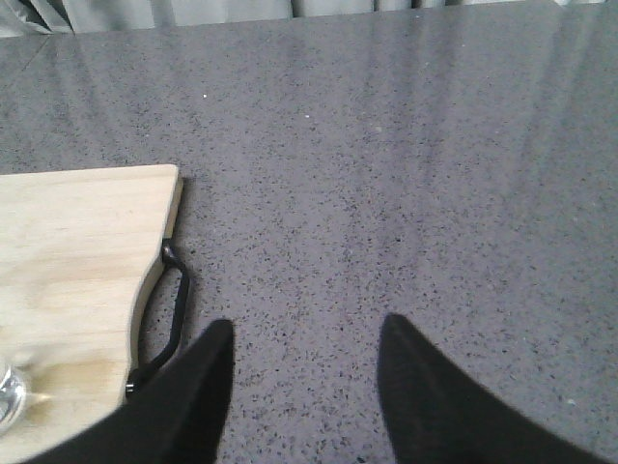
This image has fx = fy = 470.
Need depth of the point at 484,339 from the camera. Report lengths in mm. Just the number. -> 278
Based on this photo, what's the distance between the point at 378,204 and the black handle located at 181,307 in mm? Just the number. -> 167
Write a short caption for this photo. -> Wooden tray on a speckled countertop
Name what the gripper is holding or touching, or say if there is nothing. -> Nothing
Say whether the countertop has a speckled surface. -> Yes, the countertop is speckled.
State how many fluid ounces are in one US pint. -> There are 16 US fluid ounces in one US pint.
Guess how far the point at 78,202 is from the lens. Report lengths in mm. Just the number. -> 359
